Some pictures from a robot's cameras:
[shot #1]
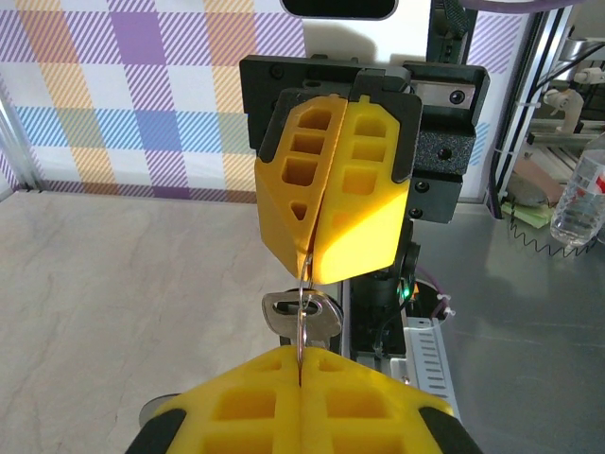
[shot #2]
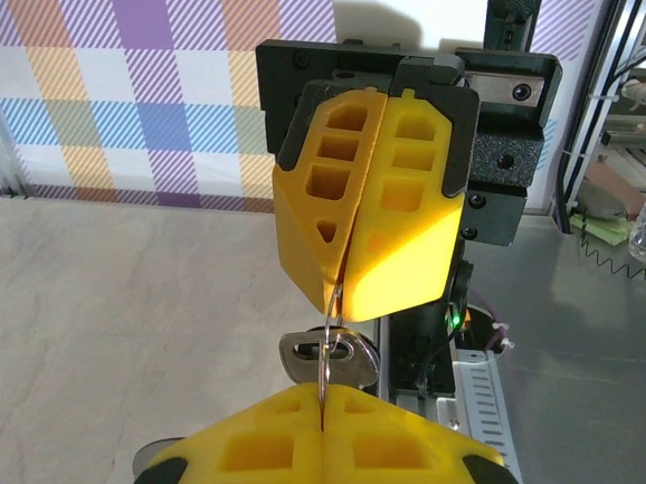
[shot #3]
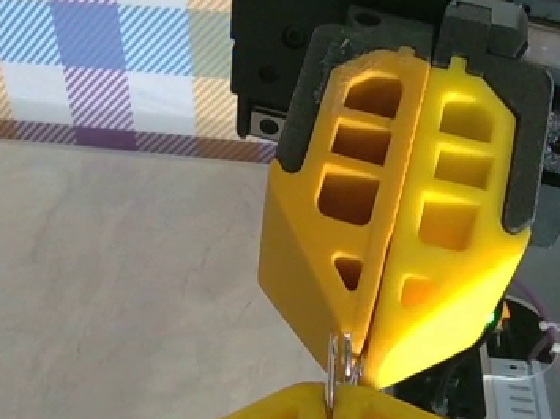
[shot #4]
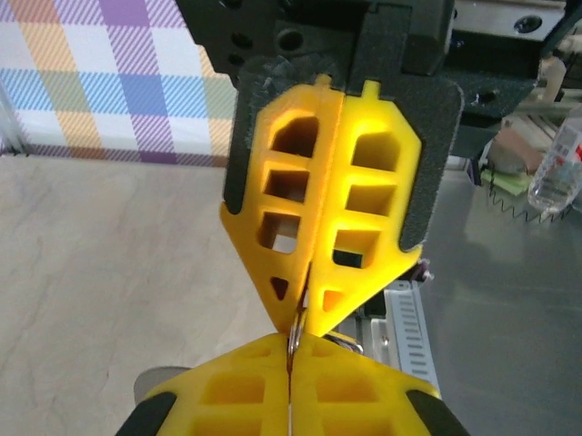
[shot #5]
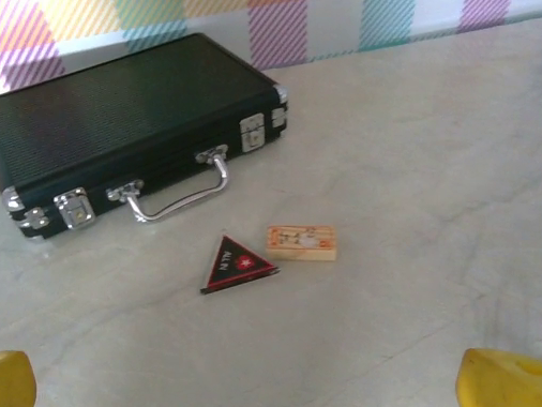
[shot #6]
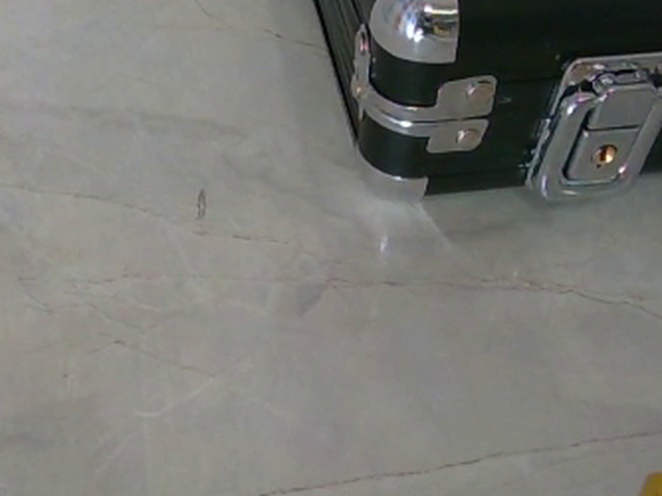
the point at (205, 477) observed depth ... 6.3 in
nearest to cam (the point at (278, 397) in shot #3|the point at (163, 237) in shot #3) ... The point at (278, 397) in shot #3
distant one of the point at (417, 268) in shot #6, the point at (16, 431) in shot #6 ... The point at (417, 268) in shot #6
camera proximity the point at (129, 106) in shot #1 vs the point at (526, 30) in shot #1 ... The point at (526, 30) in shot #1
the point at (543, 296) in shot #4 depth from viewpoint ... 19.6 in
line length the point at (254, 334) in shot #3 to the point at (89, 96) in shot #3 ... 18.3 in
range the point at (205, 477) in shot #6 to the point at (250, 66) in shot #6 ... 5.4 in
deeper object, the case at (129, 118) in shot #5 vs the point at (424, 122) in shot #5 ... The point at (424, 122) in shot #5
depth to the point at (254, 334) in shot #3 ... 21.4 in
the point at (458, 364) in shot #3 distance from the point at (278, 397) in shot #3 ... 17.5 in
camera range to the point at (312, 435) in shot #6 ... 6.6 in
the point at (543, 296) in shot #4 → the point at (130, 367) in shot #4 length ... 21.8 in
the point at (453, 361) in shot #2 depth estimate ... 19.9 in
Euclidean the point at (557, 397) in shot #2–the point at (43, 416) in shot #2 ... 21.2 in
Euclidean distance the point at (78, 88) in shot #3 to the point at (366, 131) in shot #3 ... 31.3 in
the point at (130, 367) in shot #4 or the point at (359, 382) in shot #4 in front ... The point at (359, 382) in shot #4
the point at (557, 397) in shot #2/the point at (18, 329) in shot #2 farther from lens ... The point at (18, 329) in shot #2
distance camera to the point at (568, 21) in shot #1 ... 22.3 in
